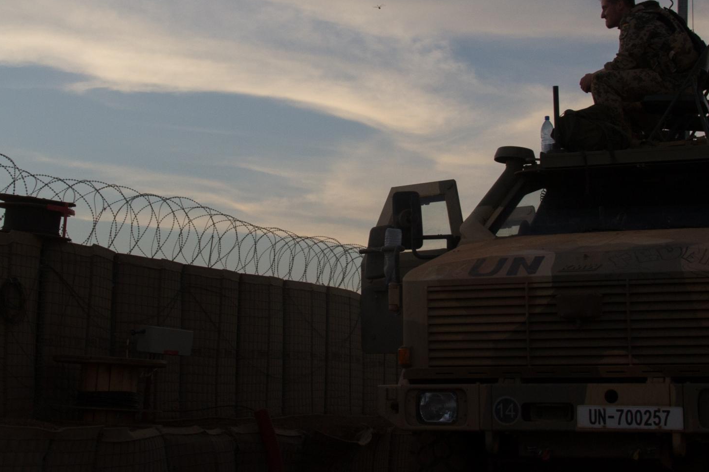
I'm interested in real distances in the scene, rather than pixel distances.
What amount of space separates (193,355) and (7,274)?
3.07 meters

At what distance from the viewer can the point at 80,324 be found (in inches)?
448

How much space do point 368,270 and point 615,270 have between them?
73.9 inches

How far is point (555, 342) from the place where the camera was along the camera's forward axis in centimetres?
668

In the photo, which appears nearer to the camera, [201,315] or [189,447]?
[189,447]

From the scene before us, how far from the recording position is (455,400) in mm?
6810

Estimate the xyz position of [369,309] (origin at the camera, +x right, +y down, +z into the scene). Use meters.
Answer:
(0.09, 0.47, 8.00)

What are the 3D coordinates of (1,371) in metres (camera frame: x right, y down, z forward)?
(-2.97, 1.14, 10.37)

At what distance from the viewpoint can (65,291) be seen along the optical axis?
1118 cm

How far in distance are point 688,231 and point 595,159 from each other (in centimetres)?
84

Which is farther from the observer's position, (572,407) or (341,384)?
(341,384)

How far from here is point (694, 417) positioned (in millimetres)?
6372

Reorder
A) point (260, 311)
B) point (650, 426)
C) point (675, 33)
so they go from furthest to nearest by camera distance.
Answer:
point (260, 311) → point (675, 33) → point (650, 426)

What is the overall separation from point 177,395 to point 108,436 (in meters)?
4.27

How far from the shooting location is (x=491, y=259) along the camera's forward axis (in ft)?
23.0

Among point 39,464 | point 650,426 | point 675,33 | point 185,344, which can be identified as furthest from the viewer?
point 185,344

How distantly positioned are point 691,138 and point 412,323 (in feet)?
12.0

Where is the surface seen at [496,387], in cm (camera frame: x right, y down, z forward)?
(76, 81, 672)

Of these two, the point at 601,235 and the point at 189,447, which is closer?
the point at 601,235

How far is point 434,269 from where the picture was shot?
714cm

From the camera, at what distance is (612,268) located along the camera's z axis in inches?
261

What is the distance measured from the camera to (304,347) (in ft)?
51.7

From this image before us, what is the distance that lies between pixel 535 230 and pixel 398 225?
863 mm
